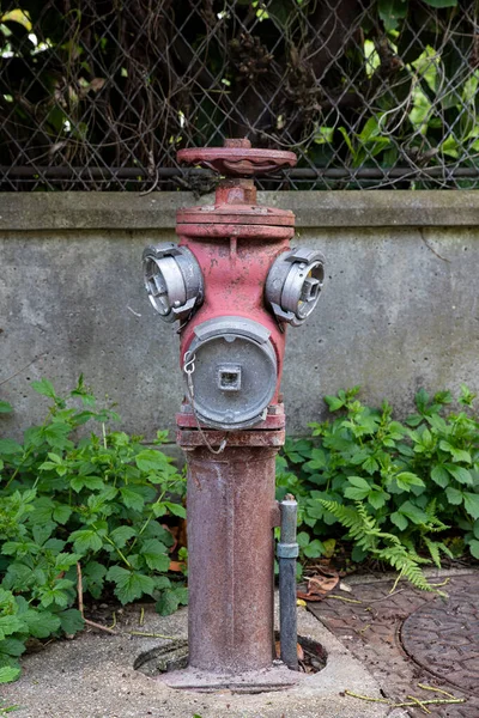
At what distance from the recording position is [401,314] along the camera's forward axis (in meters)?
4.32

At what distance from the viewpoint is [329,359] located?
428 cm

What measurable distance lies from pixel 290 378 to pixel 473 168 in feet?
4.38

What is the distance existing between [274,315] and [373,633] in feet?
4.16

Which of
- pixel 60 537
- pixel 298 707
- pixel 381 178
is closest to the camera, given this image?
pixel 298 707

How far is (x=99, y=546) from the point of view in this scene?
10.3ft

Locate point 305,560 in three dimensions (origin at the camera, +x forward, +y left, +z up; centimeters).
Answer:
(385, -28, -84)

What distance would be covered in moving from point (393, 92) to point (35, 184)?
171 cm

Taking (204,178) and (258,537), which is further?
(204,178)

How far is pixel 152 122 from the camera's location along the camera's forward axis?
406 cm

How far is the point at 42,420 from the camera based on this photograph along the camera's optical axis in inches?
161

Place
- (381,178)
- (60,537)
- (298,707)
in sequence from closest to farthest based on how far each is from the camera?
1. (298,707)
2. (60,537)
3. (381,178)

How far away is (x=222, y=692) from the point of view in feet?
9.07

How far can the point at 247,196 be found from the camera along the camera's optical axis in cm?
277

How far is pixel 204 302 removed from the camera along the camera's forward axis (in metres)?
2.74

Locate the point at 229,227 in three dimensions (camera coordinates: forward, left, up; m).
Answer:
(2.64, 0.03, 0.38)

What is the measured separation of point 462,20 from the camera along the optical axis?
427 centimetres

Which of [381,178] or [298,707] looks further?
[381,178]

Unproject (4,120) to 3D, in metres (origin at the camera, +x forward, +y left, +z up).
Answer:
(4.06, 1.04, 1.05)

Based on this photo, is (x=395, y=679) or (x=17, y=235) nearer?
(x=395, y=679)

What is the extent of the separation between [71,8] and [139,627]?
2575mm

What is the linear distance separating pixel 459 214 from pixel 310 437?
1.24 meters

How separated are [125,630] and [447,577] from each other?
1.37 metres
